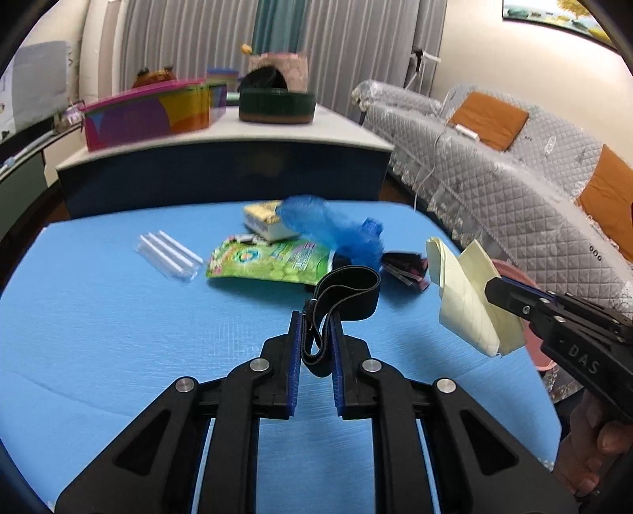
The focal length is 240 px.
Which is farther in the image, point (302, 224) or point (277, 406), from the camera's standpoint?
point (302, 224)

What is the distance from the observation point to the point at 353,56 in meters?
1.554

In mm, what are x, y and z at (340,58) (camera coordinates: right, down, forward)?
(197, -1696, 1554)

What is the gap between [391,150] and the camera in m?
0.348

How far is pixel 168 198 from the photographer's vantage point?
31.3cm

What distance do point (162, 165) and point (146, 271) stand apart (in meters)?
0.162

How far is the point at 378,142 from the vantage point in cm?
36.4

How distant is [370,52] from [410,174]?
4.888ft

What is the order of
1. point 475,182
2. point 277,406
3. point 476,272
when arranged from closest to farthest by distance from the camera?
point 277,406, point 476,272, point 475,182

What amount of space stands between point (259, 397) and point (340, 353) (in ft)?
0.109

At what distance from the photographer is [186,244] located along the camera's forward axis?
0.261m

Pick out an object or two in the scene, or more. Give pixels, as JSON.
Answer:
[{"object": "floppy black elastic band", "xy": [348, 292]}]

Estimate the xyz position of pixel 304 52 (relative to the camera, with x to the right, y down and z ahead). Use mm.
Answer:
(-99, -1695, 1481)

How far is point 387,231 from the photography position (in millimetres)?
336

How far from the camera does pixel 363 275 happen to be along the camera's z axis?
0.445ft

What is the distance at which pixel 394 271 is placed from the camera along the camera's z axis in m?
0.226

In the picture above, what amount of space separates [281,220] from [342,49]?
2159 millimetres

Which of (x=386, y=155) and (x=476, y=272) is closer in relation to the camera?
(x=476, y=272)
